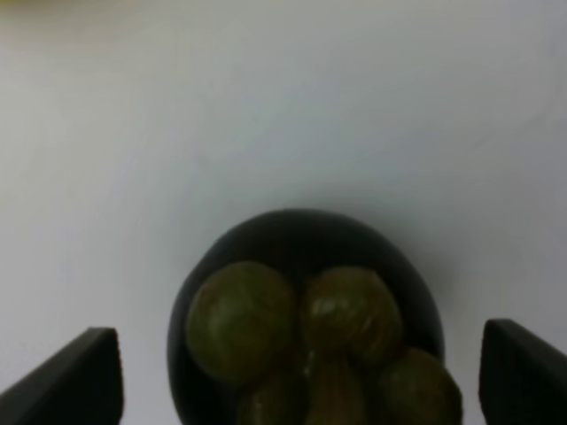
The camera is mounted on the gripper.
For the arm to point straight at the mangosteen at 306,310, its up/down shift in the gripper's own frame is eighteen millimetres up.
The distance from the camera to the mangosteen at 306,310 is one hundred four millimetres.
